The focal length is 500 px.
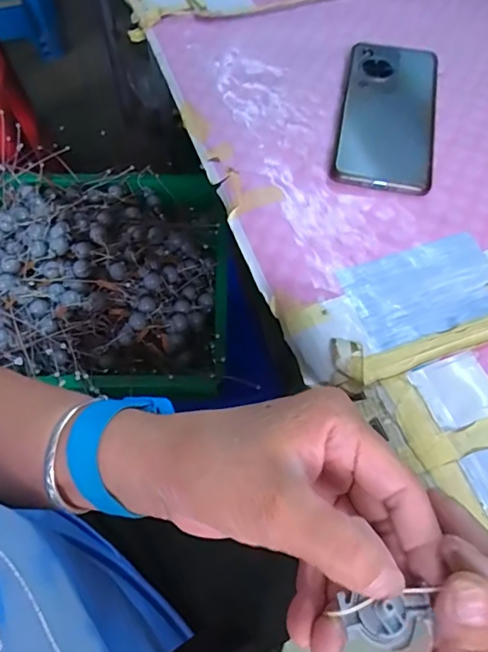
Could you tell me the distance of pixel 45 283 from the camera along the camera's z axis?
2.194 feet

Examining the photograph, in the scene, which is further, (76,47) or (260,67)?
(76,47)

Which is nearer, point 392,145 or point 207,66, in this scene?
point 392,145

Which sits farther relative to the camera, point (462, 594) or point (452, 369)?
point (452, 369)

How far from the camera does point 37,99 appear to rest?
5.008 ft

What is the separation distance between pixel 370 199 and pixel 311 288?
0.09 m

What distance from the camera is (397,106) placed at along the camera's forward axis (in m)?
0.42

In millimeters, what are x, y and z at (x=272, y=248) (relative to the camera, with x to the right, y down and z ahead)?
(21, -56, 365)

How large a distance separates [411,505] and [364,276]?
18.3cm

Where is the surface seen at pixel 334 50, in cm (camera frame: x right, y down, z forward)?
(8.4, -25.4, 46.5)

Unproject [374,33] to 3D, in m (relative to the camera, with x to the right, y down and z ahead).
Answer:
(0.123, -0.277, 0.475)

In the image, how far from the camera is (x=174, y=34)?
47.4cm

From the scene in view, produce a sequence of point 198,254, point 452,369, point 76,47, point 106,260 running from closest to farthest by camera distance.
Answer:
point 452,369
point 106,260
point 198,254
point 76,47

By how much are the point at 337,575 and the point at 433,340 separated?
0.19 meters

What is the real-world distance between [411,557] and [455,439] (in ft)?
0.36

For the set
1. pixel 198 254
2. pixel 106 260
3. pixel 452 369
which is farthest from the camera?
pixel 198 254

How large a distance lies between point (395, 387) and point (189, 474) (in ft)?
0.52

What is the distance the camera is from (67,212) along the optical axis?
735mm

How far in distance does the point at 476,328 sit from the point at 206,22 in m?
0.38

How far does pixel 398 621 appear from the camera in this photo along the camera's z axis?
0.19 meters

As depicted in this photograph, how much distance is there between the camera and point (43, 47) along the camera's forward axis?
1502mm

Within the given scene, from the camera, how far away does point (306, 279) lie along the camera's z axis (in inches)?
13.76

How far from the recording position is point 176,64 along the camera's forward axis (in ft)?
1.50
